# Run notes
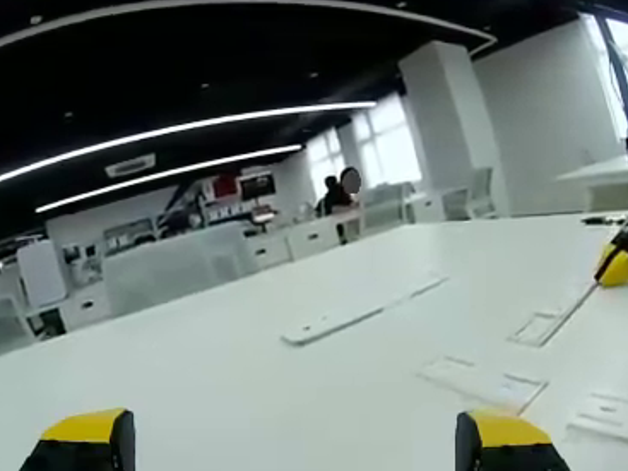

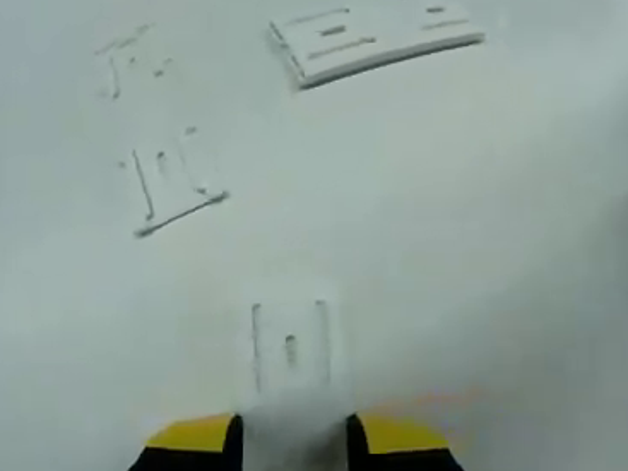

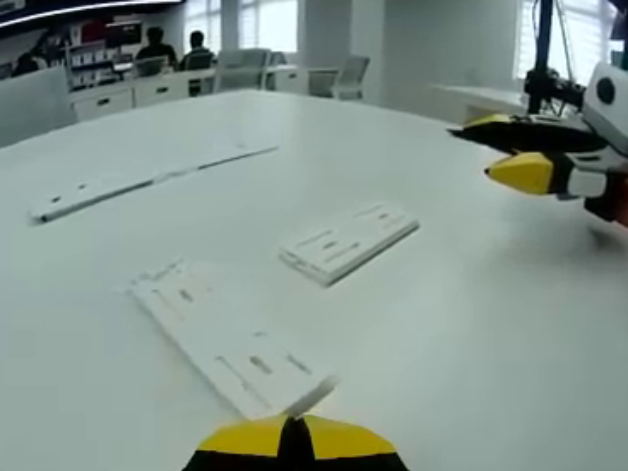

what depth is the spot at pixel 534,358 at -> roughly 15.4 centimetres
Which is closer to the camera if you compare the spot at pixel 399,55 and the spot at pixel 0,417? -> the spot at pixel 0,417
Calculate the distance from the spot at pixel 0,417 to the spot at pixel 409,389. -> roughly 19.0 centimetres
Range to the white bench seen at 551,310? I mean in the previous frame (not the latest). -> roughly 14.0 centimetres
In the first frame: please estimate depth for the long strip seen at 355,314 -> roughly 51.6 centimetres
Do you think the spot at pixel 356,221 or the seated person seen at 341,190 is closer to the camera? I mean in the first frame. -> the spot at pixel 356,221
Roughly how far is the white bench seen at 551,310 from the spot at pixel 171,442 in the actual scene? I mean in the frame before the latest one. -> roughly 16.3 centimetres
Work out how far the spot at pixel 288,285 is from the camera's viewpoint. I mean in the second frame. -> roughly 13.7 centimetres
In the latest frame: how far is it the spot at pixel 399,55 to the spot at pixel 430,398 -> roughly 493.3 centimetres
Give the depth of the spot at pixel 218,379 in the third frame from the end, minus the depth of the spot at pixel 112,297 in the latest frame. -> 20.8 centimetres
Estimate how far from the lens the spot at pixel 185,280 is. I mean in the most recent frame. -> roughly 20.4 centimetres
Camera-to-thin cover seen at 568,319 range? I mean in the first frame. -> roughly 29.6 centimetres
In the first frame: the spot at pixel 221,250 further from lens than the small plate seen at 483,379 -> yes
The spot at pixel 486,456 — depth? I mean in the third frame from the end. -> roughly 7.4 centimetres
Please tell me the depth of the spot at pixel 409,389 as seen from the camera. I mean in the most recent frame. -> roughly 14.1 centimetres
